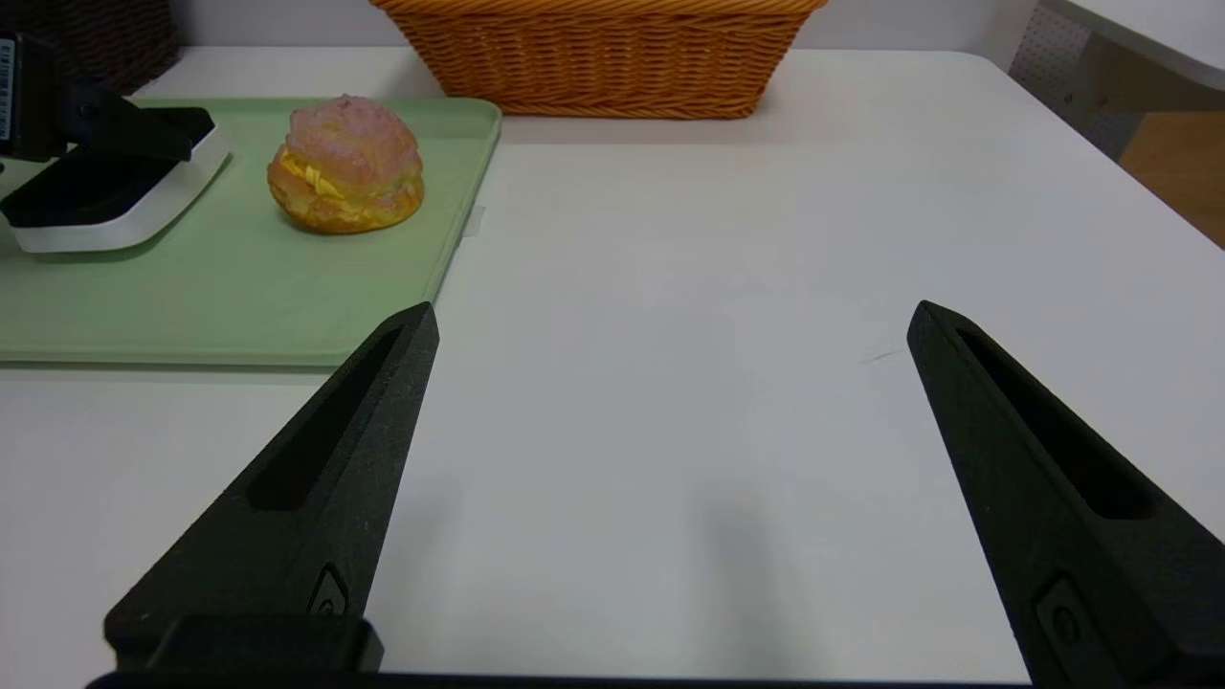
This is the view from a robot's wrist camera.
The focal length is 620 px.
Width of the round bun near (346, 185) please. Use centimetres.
about 7.9 cm
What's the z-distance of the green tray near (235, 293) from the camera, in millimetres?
about 299 mm
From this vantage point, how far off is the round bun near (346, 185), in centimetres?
about 31.6 cm
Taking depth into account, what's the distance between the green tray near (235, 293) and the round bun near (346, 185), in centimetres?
about 7.6 cm
